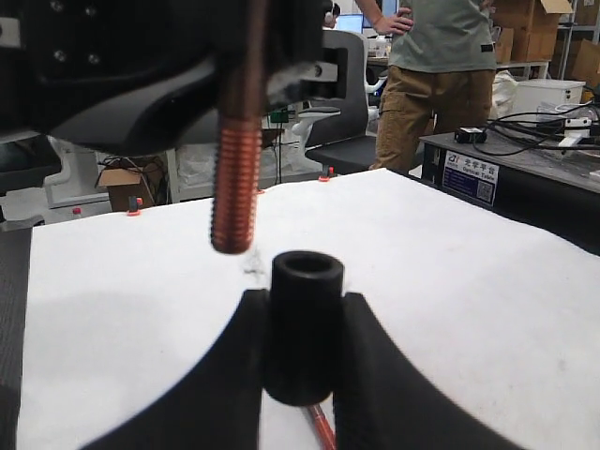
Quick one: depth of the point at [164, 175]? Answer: Roughly 2698 mm from the viewpoint.
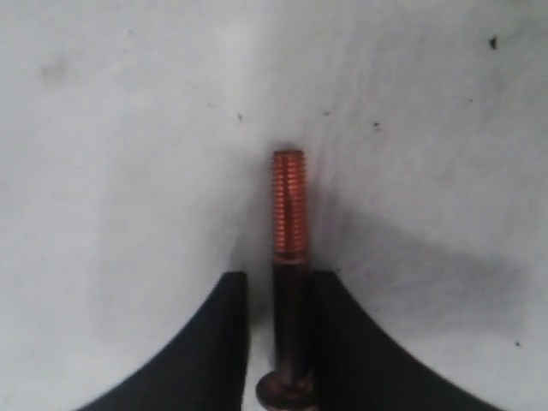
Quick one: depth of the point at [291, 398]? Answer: Roughly 114 mm from the viewpoint.
